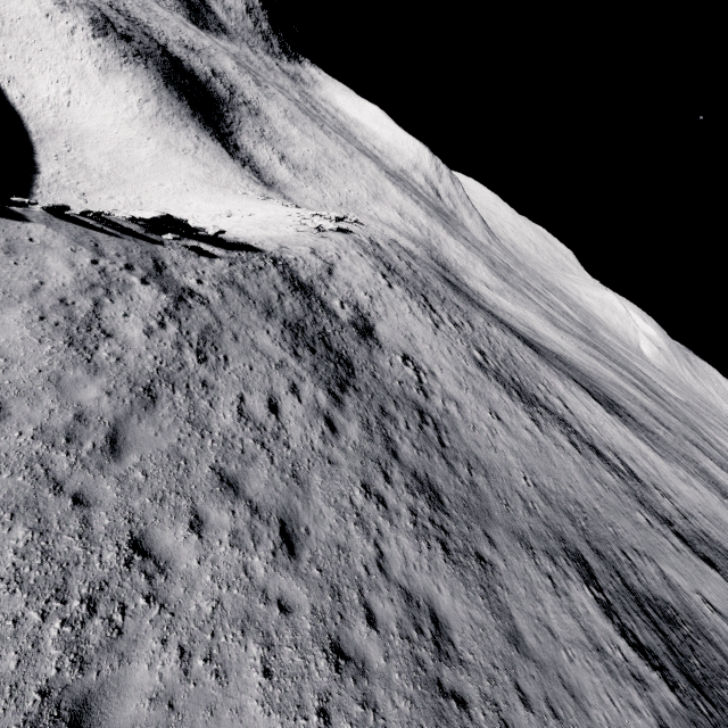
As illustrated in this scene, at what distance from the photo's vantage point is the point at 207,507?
753cm

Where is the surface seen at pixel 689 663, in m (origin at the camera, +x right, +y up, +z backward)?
(11.23, -10.33, -12.55)

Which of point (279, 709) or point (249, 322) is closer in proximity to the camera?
point (279, 709)

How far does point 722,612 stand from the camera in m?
17.2

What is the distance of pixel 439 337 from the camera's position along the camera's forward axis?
82.0 ft

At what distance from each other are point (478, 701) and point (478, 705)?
82mm

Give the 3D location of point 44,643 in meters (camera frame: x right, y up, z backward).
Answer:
(-4.31, -3.77, -4.91)

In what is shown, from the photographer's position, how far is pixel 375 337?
62.1ft

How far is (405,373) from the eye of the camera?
1769cm

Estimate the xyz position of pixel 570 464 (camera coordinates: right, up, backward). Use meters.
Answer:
(12.01, -5.86, -21.17)

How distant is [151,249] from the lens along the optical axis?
48.3 feet

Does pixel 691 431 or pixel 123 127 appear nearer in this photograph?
pixel 123 127

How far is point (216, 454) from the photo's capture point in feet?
28.2

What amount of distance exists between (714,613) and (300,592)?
20868 mm

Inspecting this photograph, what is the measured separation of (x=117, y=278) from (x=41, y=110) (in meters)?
69.3

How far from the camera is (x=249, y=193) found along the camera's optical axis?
58938 mm

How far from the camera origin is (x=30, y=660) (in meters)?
4.73

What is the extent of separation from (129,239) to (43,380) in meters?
8.91

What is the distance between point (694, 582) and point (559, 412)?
12.3 metres

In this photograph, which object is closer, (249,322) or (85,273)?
(85,273)

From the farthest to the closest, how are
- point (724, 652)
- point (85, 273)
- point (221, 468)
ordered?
1. point (724, 652)
2. point (85, 273)
3. point (221, 468)

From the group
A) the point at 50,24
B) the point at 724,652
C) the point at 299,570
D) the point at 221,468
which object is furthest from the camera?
the point at 50,24

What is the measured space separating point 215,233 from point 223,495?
1423 centimetres
